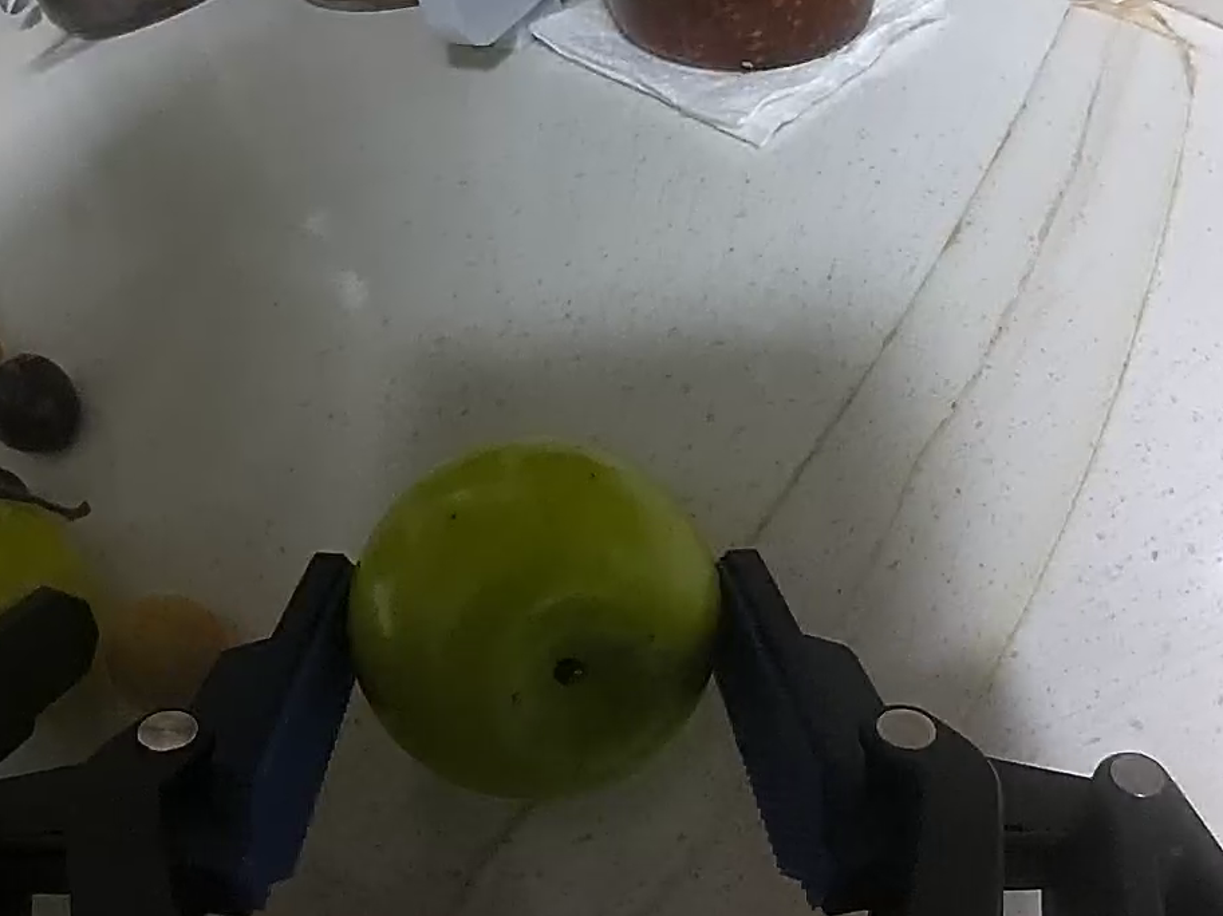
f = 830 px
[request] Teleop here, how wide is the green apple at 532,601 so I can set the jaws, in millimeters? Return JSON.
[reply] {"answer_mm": 46}
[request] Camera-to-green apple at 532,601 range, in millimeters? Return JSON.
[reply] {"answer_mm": 93}
